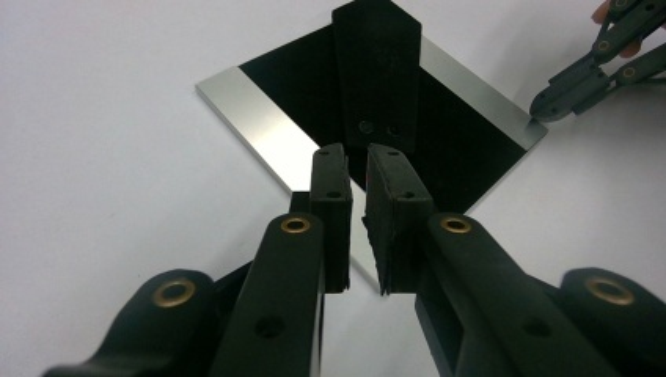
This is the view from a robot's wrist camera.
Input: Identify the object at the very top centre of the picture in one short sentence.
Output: It is a black piece with a pointed top, which looks like a stand.
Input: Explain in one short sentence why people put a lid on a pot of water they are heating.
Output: A lid traps heat so the water boils faster.
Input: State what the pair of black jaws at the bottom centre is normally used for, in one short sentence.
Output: They are normally used for gripping and holding objects.
Input: Checking: how far is the surface at x=106, y=120 from the shiny silver strip near x=259, y=118? (Unit: inches) A rough figure will do.
Output: 3 inches
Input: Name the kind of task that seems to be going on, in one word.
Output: Handling
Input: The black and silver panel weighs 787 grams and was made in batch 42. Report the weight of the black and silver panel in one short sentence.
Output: The black and silver panel weighs 787 grams.
Input: Can you tell how far the surface at x=313, y=52 is from the camera? (Unit: inches) A rough figure will do.
Output: 9 inches
Input: From where this photo was taken, how far away is the shiny silver strip near x=259, y=118? (Unit: inches) A rough figure will do.
Output: 8 inches
